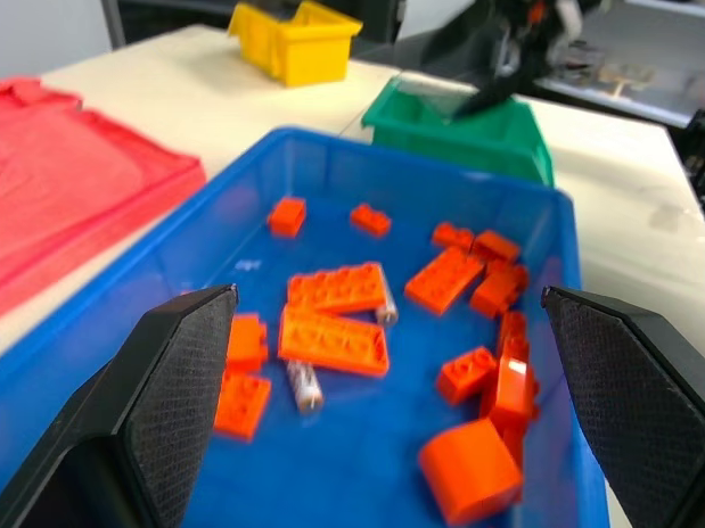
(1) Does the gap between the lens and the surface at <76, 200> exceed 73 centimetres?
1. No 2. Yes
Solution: 1
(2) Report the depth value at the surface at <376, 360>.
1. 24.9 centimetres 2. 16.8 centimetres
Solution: 1
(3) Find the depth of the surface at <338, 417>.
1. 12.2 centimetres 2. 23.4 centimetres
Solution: 2
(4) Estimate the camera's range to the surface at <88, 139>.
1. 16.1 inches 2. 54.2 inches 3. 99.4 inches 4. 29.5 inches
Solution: 1
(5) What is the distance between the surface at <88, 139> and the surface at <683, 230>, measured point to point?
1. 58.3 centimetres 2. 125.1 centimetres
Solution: 1
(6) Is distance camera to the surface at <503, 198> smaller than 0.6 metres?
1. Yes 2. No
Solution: 1
